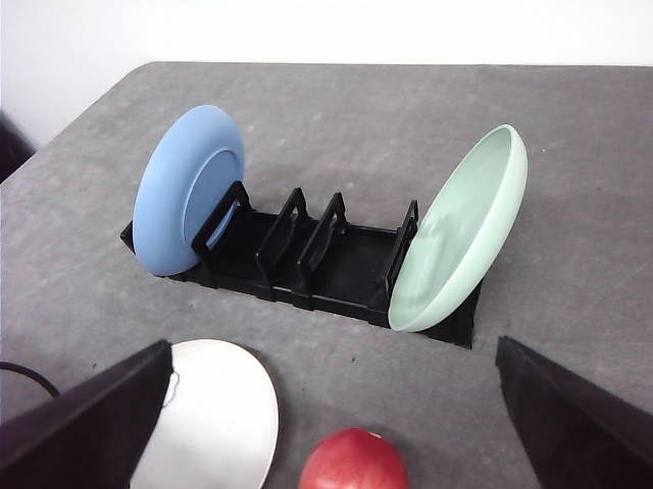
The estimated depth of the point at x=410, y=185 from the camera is 58.8 cm.
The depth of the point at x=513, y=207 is 32.6 cm.
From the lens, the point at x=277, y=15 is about 81.4 cm away.
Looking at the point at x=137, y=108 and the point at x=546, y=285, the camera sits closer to the point at x=546, y=285.
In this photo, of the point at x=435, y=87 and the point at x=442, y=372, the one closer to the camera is the point at x=442, y=372.
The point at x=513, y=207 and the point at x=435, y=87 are 44.4 cm apart.
